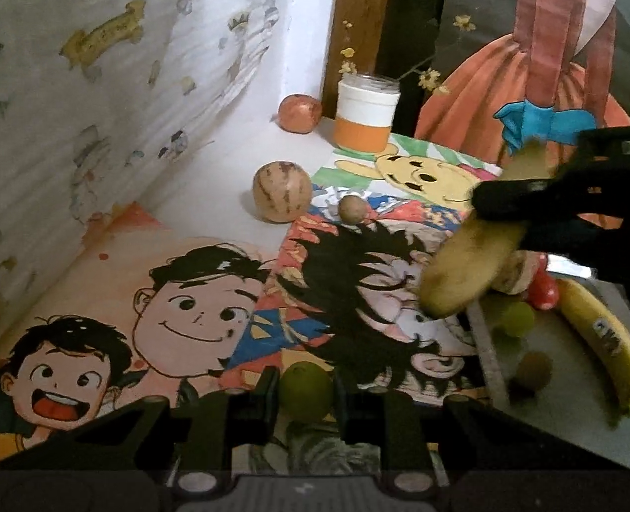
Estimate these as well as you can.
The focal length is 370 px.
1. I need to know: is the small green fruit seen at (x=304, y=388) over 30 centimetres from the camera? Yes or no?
no
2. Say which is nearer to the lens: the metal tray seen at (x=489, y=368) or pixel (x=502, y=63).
the metal tray seen at (x=489, y=368)
